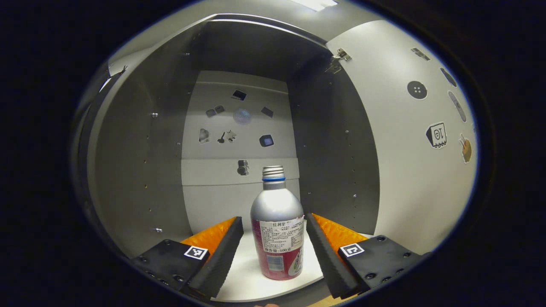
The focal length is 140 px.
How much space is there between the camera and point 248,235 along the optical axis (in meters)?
0.328

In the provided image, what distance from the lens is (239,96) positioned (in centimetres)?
42.5

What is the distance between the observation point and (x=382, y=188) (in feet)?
0.622

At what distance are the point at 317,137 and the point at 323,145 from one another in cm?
3.6

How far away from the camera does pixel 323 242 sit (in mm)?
83

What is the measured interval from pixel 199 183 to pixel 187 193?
49 millimetres

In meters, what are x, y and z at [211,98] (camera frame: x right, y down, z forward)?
(-0.197, -0.211, 0.380)

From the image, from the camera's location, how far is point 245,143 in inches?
15.91

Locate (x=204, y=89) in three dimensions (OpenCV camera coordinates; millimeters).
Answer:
(-228, -255, 373)

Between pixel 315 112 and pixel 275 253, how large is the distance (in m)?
0.399

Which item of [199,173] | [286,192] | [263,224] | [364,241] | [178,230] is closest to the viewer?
[364,241]

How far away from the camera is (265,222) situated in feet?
0.439

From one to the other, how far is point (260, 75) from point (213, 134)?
0.341m

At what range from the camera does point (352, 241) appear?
2.91 inches

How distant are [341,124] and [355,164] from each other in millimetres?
115

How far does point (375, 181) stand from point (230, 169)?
358 millimetres

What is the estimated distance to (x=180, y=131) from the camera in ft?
0.936

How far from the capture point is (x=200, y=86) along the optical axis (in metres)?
0.367

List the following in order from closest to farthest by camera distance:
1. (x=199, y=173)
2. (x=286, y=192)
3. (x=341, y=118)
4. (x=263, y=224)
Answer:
1. (x=263, y=224)
2. (x=286, y=192)
3. (x=341, y=118)
4. (x=199, y=173)

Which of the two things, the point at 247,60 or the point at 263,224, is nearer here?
the point at 263,224

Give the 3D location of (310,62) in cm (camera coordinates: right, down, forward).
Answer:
(13.1, -35.8, 35.0)

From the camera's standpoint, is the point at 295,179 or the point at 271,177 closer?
the point at 271,177

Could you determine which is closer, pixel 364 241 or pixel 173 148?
pixel 364 241
